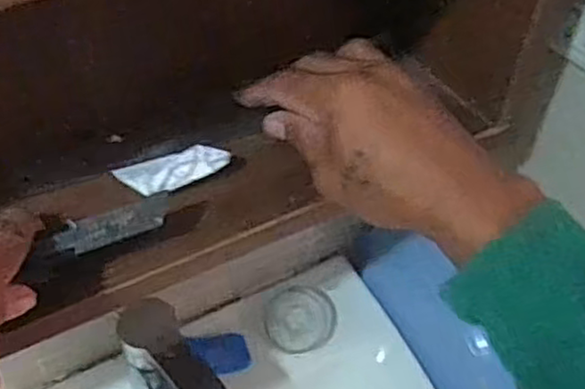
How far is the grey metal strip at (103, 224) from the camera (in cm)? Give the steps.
Endpoints: (52, 246), (168, 209)
Actual size ≈ 6.5 cm
Apparent size = √((168 - 52)² + (246 - 209)²) = 122 px
Focal length ≈ 700 px
Depth = focal length × actual size / apparent size = 700 × 6.5 / 122 = 37.3 cm
